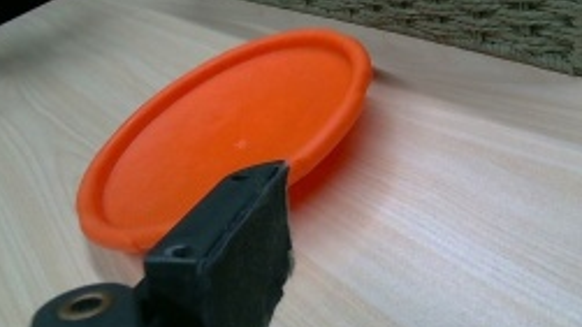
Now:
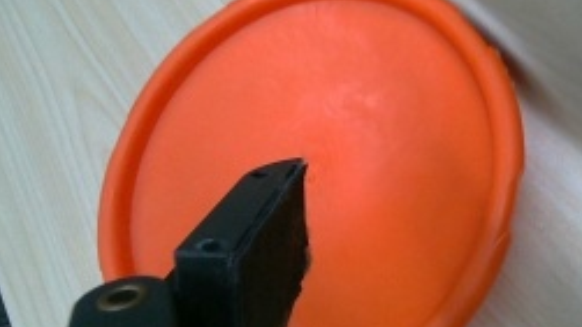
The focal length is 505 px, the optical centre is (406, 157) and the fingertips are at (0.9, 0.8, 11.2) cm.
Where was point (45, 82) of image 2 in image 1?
[29, 155]
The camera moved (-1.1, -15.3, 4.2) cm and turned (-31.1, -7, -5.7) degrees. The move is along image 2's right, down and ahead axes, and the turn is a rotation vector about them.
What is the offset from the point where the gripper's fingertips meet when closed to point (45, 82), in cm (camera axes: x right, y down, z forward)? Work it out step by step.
Match in image 1: (29, 155)
Lens distortion: small
With the camera's turn undone = (29, 155) rotated by (31.1, 7, 5.7) degrees = (77, -178)
Shift in y = -178 − 82 = -260 px
Pixels from centre = -178 − 157 = -335 px
Depth = (focal length × move down − pixels from centre × move ahead) / shift = (505 × (-15.3) − (-335) × 4.2) / (-260) = (-7726.5 − (-1407)) / (-260) = -6319.5 / (-260) = 24.3 cm
Right of the camera ≈ -17.6 cm
Down from the camera ≈ -3.6 cm
Offset = (right, down, depth) − fingertips = (-17.6, -3.6, 24.3) − (0.9, 0.8, 11.2) = (-18.5, -4.4, 13.1) cm
Would the fingertips close on that exact spot? no
